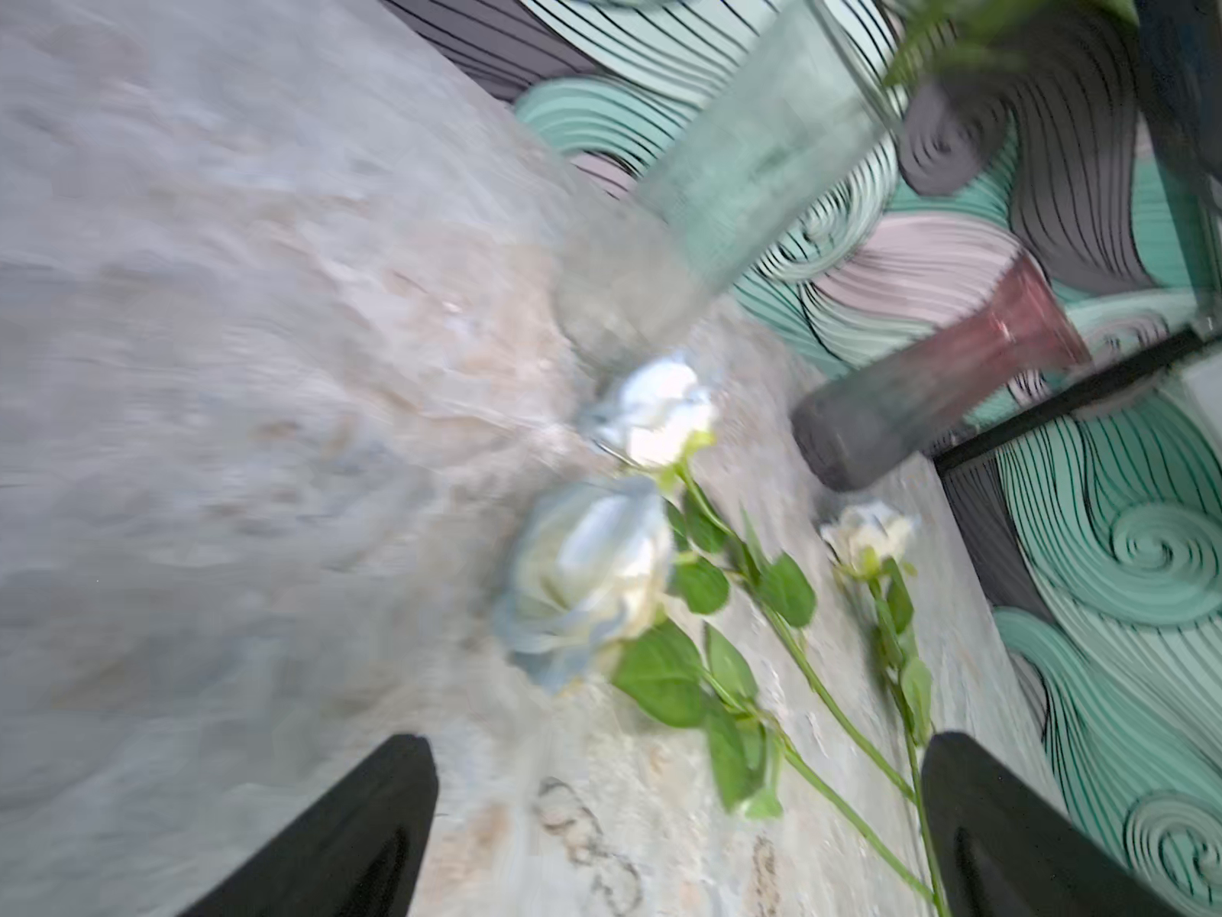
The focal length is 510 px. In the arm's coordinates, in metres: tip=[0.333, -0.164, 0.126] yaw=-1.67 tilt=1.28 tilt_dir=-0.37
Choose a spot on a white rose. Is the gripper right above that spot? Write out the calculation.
White rose: pixel (597, 549)
Spot straight below the gripper: (423, 831)
Error right in the image ~ 0.018 m
Error up in the image ~ 0.080 m
Image right, in the arm's axes = (cos(yaw), sin(yaw)) = (cos(-1.67), sin(-1.67)) = (-0.099, -0.995)
Image up, in the arm's axes = (-sin(yaw), cos(yaw)) = (0.995, -0.099)
Move = error right * image right + error up * image up = 0.018 * (-0.099, -0.995) + 0.080 * (0.995, -0.099) = (0.078, -0.026) m
New position = tip + move = (0.333, -0.164) + (0.078, -0.026) = (0.411, -0.190) m
Distance to move = sqrt(0.078**2 + (-0.026)**2) = 0.082 m
Lined up (within 0.02 m)? 0.082 >= 0.02, so no
